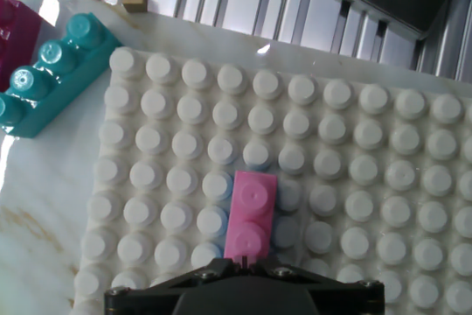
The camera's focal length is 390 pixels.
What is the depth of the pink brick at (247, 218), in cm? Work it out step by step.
Real size ≈ 3.1 cm
Endpoints: (229, 216), (272, 221)
Size in the image = √((272 - 229)² + (221 - 216)²) = 43 px
Depth = focal length × real size / size in the image = 390 × 3.1 / 43 = 28.1 cm
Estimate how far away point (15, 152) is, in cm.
38.4
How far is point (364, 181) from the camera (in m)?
0.346
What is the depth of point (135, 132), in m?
0.353
